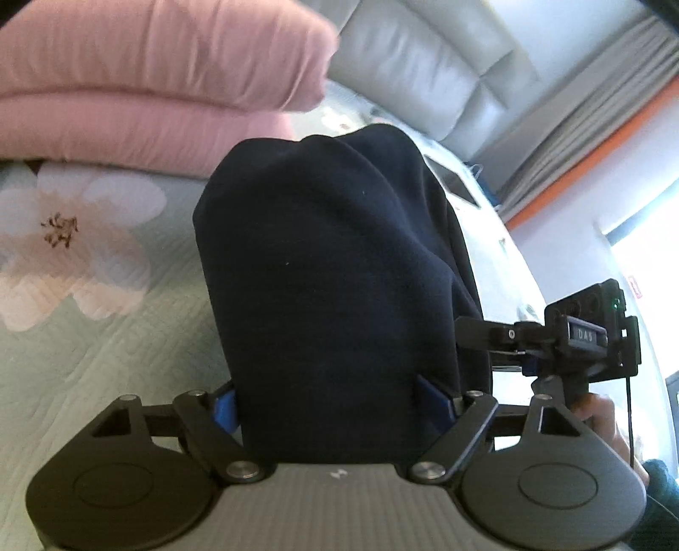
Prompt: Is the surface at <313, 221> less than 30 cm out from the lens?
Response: Yes

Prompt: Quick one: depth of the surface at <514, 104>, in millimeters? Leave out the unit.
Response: 1063

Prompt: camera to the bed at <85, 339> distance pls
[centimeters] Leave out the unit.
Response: 17.7

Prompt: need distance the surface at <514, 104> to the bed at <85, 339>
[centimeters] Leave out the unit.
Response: 161.0

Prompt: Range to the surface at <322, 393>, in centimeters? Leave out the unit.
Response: 12.4

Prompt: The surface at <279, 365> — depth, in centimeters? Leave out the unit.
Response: 12.4

